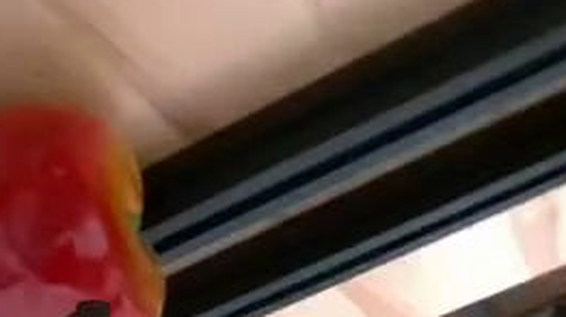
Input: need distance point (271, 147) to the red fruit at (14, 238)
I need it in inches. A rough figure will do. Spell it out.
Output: Three inches
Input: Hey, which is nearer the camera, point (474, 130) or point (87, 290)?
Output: Point (87, 290)
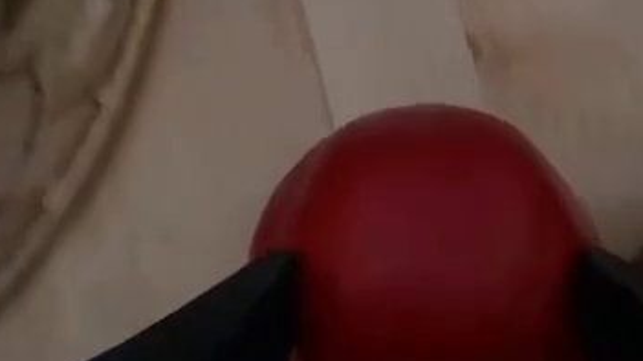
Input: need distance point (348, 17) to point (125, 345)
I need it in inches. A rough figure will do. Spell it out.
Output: Five inches
